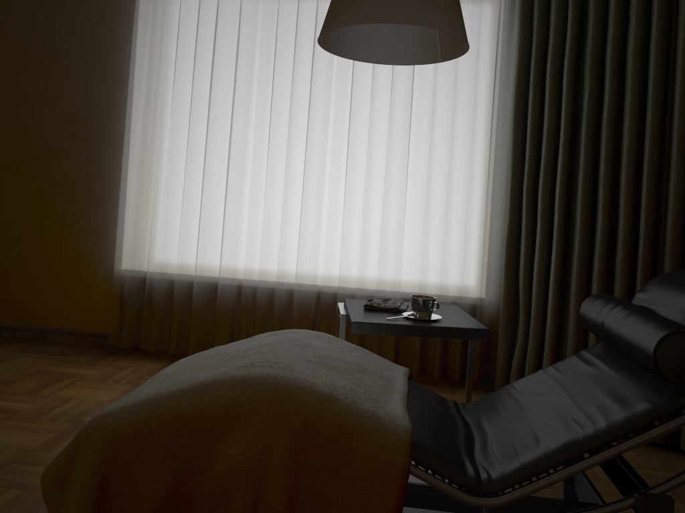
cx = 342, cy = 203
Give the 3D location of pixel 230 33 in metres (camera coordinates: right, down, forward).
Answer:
(-0.63, -0.95, 3.30)

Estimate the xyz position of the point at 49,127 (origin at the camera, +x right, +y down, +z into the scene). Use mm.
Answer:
(-1733, -447, 3490)

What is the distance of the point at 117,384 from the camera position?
2828 millimetres

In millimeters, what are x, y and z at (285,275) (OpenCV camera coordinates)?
(-310, 397, 3244)

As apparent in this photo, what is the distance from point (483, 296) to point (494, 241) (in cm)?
29

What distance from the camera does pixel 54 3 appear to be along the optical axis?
3497mm

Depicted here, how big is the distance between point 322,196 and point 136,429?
1955mm

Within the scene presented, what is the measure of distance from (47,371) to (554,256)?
254cm

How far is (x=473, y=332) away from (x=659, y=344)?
0.84 metres

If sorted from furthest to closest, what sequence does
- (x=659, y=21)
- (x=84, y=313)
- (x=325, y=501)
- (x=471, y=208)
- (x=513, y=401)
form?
(x=84, y=313) → (x=471, y=208) → (x=659, y=21) → (x=513, y=401) → (x=325, y=501)

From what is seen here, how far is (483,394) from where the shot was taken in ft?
10.0

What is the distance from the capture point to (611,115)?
8.62ft

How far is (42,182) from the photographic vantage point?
137 inches

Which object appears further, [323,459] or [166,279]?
[166,279]

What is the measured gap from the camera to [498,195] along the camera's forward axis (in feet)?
10.3

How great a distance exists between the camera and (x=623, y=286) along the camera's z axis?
2559 millimetres

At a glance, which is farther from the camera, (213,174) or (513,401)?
(213,174)

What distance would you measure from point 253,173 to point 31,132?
1396 mm

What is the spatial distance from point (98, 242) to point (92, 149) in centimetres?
55

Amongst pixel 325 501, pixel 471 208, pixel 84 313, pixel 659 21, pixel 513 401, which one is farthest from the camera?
pixel 84 313

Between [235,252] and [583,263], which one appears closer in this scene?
[583,263]

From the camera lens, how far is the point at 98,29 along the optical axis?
347 cm

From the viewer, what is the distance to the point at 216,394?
1.39m
